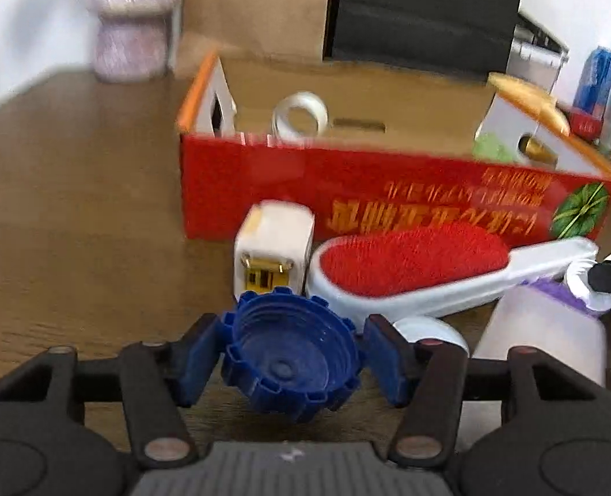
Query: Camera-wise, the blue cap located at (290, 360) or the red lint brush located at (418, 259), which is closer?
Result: The blue cap.
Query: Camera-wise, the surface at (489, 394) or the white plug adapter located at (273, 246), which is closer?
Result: The surface at (489, 394).
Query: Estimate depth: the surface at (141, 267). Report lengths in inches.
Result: ~9.4 in.
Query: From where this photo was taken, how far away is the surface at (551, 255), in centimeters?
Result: ~26.6 cm.
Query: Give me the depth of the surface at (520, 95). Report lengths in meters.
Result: ~0.439 m.
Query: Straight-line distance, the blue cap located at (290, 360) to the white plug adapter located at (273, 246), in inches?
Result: ~2.7 in.
